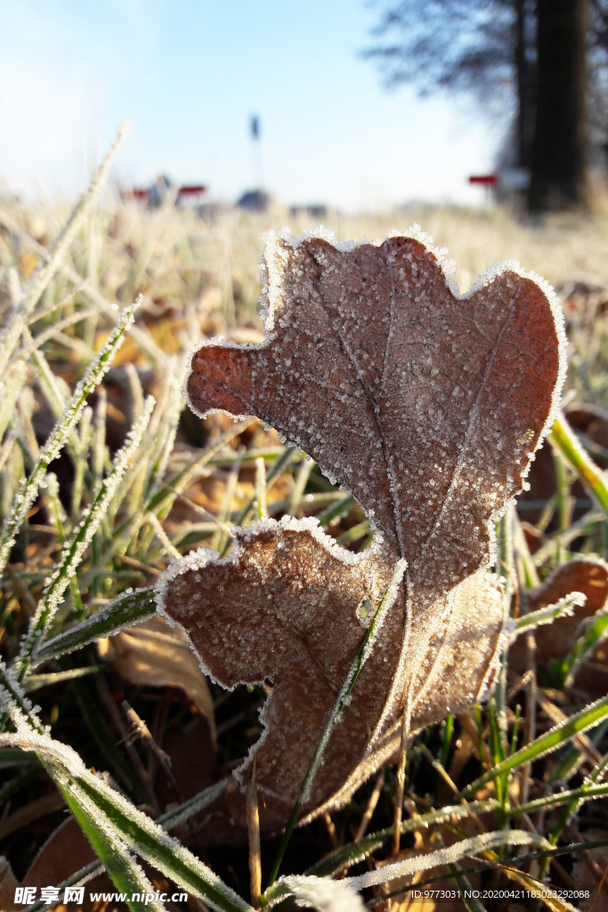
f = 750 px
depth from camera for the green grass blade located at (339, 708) 0.107 m
